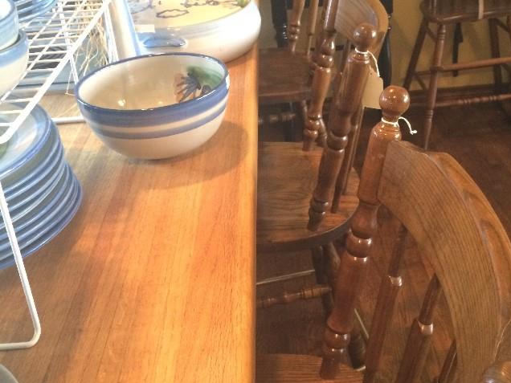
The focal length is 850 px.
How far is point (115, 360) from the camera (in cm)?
102.8
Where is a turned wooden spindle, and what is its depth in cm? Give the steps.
Pixel: (361, 230)
Opposite edges: (325, 377), (395, 86)
Size in pixels = √((395 − 325)² + (377 − 86)²) = 299 px
Physical size ≈ 43.6 cm
Distance = focal length × physical size ÷ size in pixels = 850 × 43.6 ÷ 299 = 123.9 cm
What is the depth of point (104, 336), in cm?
105.6
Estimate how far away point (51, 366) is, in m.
1.027
